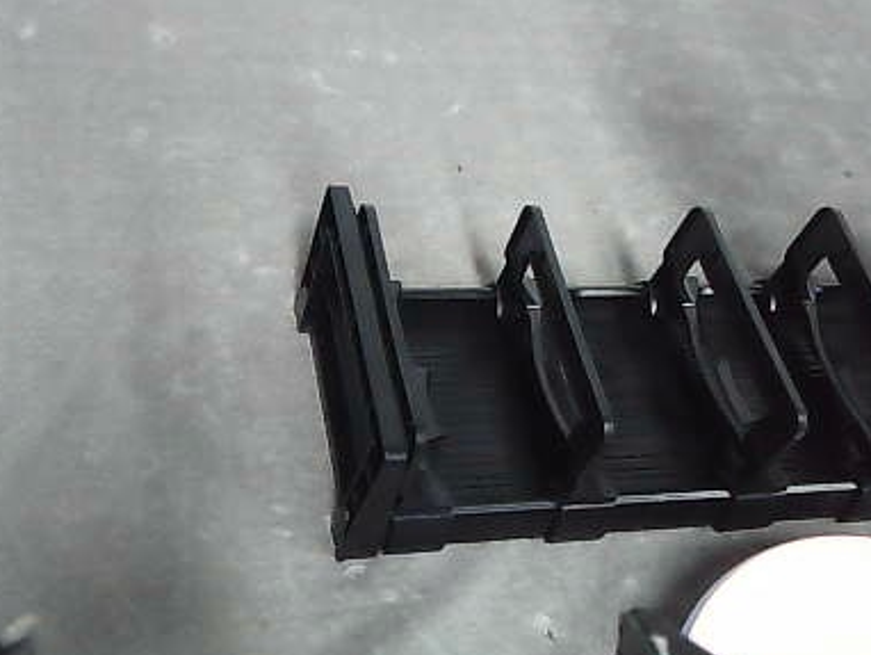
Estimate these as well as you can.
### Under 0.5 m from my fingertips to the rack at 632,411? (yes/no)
yes

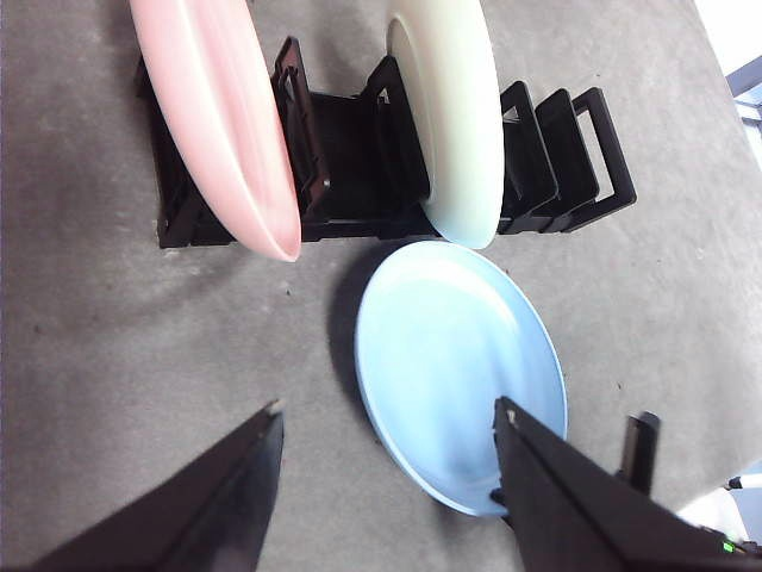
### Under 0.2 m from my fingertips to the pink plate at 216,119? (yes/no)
yes

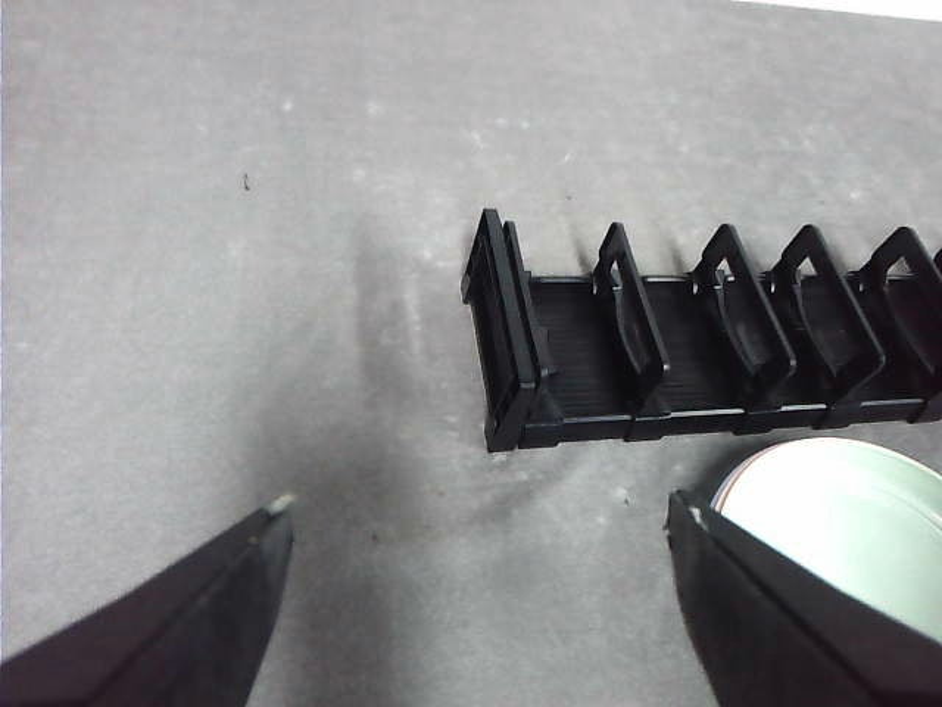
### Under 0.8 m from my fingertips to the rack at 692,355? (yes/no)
yes

